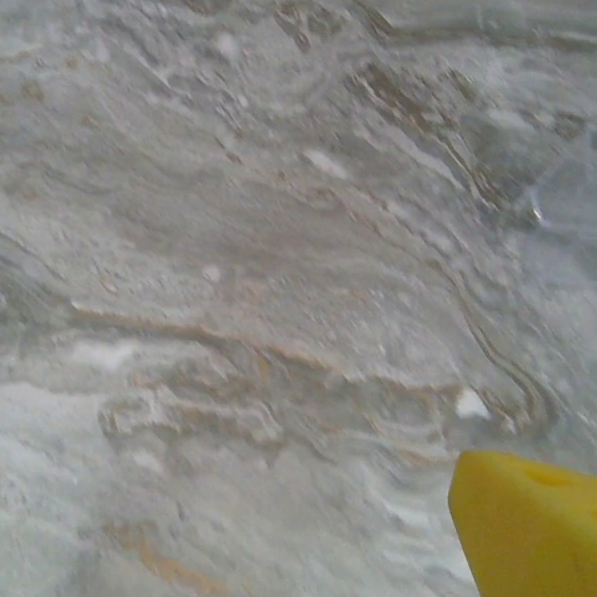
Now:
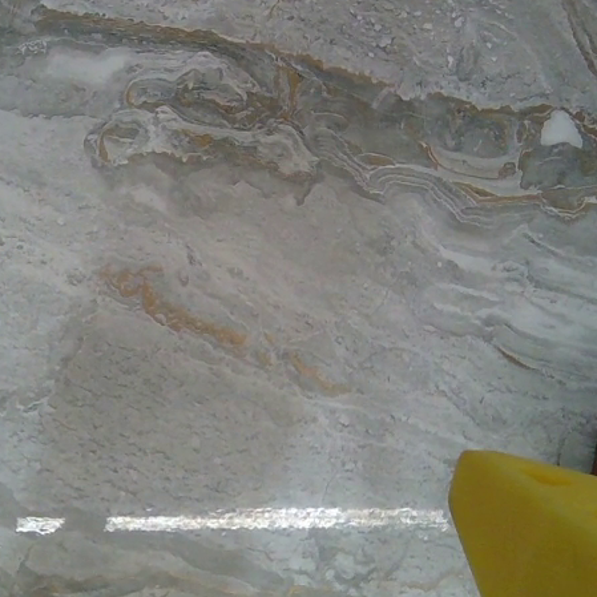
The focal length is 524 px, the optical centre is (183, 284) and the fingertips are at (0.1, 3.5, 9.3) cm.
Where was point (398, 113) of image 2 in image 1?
[344, 391]
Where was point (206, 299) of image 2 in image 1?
[193, 551]
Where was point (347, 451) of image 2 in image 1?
out of view
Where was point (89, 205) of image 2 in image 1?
[99, 467]
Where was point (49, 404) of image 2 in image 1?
out of view
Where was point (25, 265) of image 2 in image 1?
[42, 520]
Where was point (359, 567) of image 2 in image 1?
out of view
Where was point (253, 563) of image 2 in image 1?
out of view
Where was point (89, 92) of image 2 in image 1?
[104, 374]
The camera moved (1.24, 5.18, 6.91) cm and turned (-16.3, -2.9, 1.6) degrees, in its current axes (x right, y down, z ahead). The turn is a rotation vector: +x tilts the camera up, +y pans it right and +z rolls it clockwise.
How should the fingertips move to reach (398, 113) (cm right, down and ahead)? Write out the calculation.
Same point in image 1: (344, 391)
Lens distortion: small
Without the rotation = (344, 391) rotated by (16.3, 2.9, -1.6) degrees = (372, 236)
Shift in y = 236 - 113 = 123 px
Pixels from centre = 236 - 284 = -48 px
Depth = (focal length · move down - pixels from centre · move ahead) / shift = (524 · 5.18 - (-48) · 6.91) / 123 = (2714.32 - (-331.68)) / 123 = 3046 / 123 = 24.8 cm
Right of the camera = (x - centre x) · depth / focal length = (398 - 183) · 24.8 / 524 = 10.2 cm
Down from the camera = (y - centre y) · depth / focal length = (113 - 284) · 24.8 / 524 = -8.1 cm
From the fingertips = (right, down, depth) - fingertips = (10.2, -8.1, 24.8) - (0.1, 3.5, 9.3) = (10.1, -11.6, 15.5) cm
Would closing now pinch that exact spot? no
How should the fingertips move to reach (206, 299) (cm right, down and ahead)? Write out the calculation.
Same point in image 1: (193, 551)
Lens distortion: small
Without the rotation = (193, 551) rotated by (16.3, 2.9, -1.6) degrees = (222, 383)
Shift in y = 383 - 299 = 84 px
Pixels from centre = 383 - 284 = 99 px
Depth = (focal length · move down - pixels from centre · move ahead) / shift = (524 · 5.18 - 99 · 6.91) / 84 = (2714.32 - 684.09) / 84 = 2030.23 / 84 = 24.2 cm
Right of the camera = (x - centre x) · depth / focal length = (206 - 183) · 24.2 / 524 = 1.1 cm
Down from the camera = (y - centre y) · depth / focal length = (299 - 284) · 24.2 / 524 = 0.7 cm
From the fingertips = (right, down, depth) - fingertips = (1.1, 0.7, 24.2) - (0.1, 3.5, 9.3) = (1.0, -2.8, 14.9) cm
Would closing now pinch that exact spot? no
